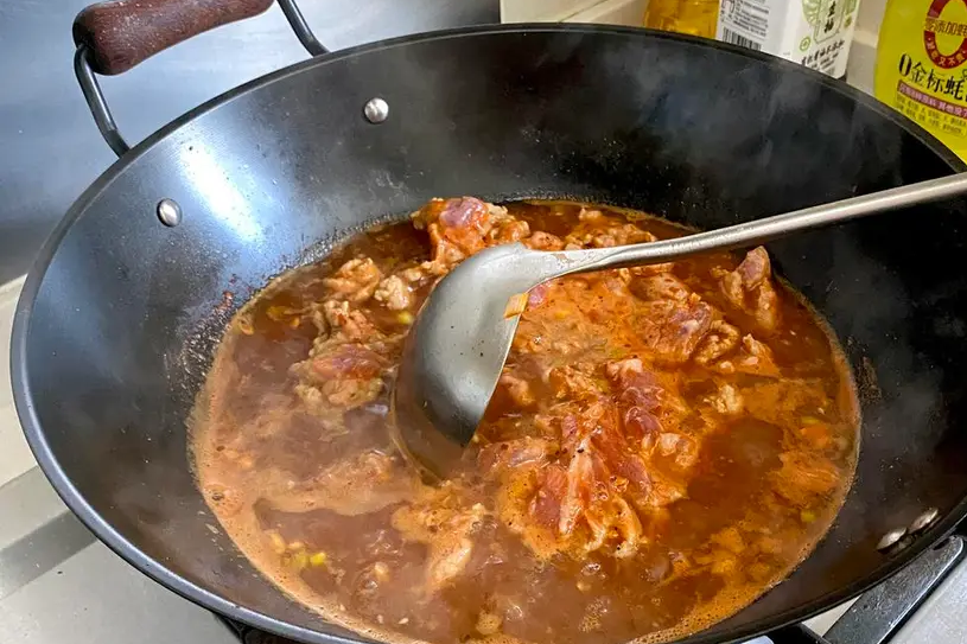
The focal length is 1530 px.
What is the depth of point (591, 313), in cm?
67.3
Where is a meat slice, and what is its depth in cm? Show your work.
Location: (465, 228)
Endpoints: (417, 227), (527, 224)
Apparent size = sqrt((527 - 417)^2 + (227 - 224)^2) = 110 px
True size ≈ 5.0 cm
Distance from the camera = focal length * true size / apparent size = 1530 * 5.0 / 110 = 69.5 cm
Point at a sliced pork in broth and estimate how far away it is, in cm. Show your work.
Location: (561, 458)
Endpoints: (196, 448), (856, 434)
Apparent size = sqrt((856 - 196)^2 + (448 - 434)^2) = 660 px
True size ≈ 26.0 cm
Distance from the camera = focal length * true size / apparent size = 1530 * 26.0 / 660 = 60.3 cm
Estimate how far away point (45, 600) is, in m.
0.614
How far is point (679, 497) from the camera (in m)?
0.588
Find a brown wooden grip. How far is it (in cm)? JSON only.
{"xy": [173, 11], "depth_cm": 59.7}
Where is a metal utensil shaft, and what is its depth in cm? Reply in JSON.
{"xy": [800, 220], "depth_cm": 57.7}
